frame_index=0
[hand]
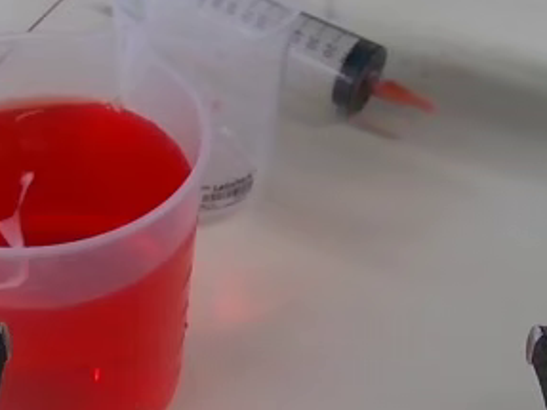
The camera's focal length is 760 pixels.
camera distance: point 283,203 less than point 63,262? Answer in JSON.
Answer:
{"value": false}
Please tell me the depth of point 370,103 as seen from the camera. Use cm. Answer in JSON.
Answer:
{"value_cm": 39.2}
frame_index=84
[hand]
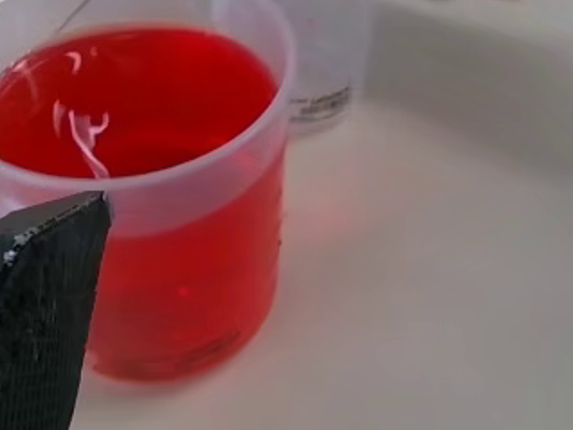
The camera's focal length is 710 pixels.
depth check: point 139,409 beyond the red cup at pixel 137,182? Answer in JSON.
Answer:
{"value": true}
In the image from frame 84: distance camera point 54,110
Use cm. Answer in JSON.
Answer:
{"value_cm": 21.4}
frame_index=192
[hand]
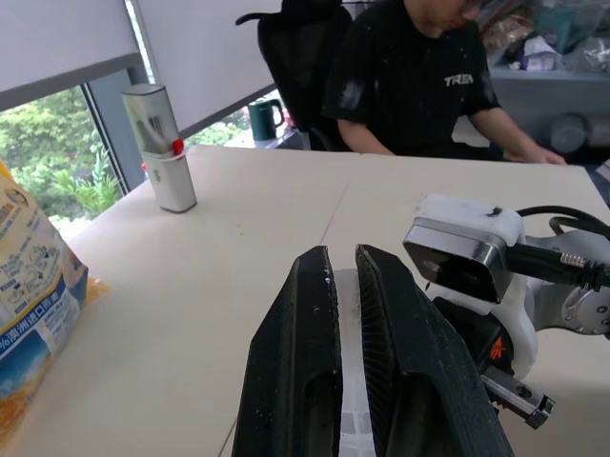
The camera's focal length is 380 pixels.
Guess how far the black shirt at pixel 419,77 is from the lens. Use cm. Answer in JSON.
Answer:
{"value_cm": 90.6}
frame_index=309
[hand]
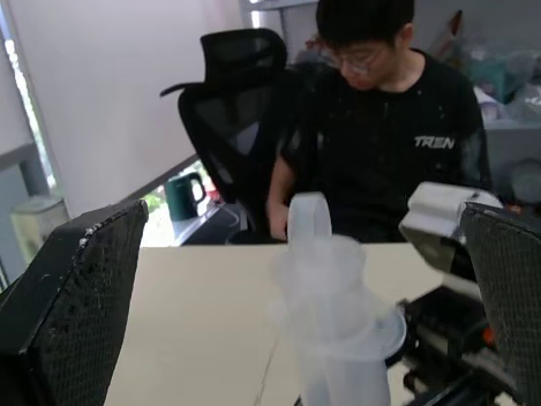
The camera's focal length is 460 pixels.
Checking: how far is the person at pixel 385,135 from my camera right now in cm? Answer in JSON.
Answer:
{"value_cm": 97.0}
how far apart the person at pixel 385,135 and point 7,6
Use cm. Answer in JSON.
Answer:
{"value_cm": 81.6}
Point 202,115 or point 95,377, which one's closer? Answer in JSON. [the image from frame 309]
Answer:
{"value": "point 95,377"}
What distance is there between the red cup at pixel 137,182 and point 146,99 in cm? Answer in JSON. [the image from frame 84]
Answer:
{"value_cm": 7.9}
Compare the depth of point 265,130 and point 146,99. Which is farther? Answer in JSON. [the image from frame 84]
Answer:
{"value": "point 146,99"}
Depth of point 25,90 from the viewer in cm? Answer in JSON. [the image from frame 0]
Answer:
{"value_cm": 22.7}
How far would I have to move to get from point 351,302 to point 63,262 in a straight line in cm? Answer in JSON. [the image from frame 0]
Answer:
{"value_cm": 15.5}
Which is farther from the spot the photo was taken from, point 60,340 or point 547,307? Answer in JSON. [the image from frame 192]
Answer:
{"value": "point 60,340"}
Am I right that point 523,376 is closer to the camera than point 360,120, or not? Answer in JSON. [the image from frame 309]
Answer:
{"value": true}
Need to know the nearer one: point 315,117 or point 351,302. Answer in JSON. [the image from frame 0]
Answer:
{"value": "point 351,302"}
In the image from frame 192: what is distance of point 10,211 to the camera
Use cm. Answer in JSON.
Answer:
{"value_cm": 33.6}
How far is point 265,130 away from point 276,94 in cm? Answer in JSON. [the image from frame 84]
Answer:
{"value_cm": 1.4}
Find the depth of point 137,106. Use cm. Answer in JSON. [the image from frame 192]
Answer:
{"value_cm": 49.5}
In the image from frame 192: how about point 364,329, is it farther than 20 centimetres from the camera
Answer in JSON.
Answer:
{"value": false}
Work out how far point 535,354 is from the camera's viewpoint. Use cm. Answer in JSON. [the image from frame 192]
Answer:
{"value_cm": 19.9}
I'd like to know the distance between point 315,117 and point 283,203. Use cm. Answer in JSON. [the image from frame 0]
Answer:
{"value_cm": 6.4}
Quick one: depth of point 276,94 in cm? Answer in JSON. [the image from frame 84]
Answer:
{"value_cm": 18.1}
